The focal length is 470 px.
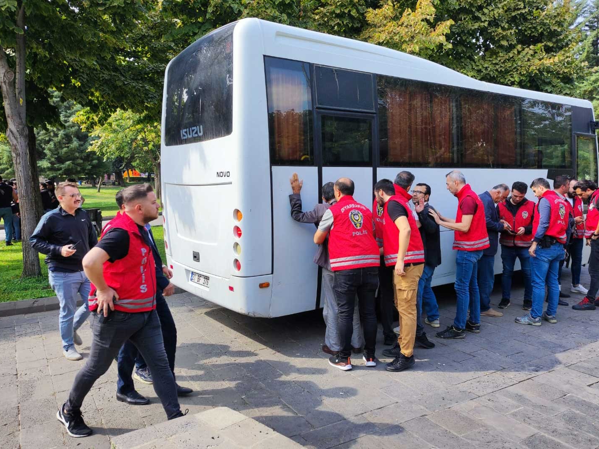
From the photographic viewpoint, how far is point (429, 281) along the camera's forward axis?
239 inches

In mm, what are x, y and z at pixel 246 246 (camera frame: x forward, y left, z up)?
(5158, 570, -239)

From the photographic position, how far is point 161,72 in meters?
11.8

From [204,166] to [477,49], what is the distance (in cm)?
1292

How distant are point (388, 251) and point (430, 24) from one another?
11.8 m

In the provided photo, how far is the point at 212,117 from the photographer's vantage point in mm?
5534

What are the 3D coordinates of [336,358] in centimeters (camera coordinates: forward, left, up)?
(509, -40, -144)

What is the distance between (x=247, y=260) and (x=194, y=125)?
1903 mm

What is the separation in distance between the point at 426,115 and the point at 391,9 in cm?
735

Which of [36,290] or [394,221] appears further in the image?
[36,290]

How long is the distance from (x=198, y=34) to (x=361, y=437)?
10258 millimetres

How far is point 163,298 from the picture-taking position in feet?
14.4

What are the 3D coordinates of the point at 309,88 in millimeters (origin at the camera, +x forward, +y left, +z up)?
(5503, -114, 1586)

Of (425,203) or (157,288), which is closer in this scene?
(157,288)

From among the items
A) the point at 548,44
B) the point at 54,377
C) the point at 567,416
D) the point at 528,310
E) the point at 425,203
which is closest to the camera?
the point at 567,416

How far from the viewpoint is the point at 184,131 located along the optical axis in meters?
6.09

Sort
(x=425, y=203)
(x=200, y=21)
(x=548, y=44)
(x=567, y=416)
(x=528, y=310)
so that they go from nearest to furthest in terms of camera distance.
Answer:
(x=567, y=416) → (x=425, y=203) → (x=528, y=310) → (x=200, y=21) → (x=548, y=44)

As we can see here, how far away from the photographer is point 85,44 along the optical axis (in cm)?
852

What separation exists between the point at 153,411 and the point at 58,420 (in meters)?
0.75

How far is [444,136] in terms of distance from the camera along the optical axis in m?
6.87

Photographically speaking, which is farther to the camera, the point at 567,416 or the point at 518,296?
the point at 518,296

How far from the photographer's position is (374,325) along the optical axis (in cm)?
495

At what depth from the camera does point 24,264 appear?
892 centimetres
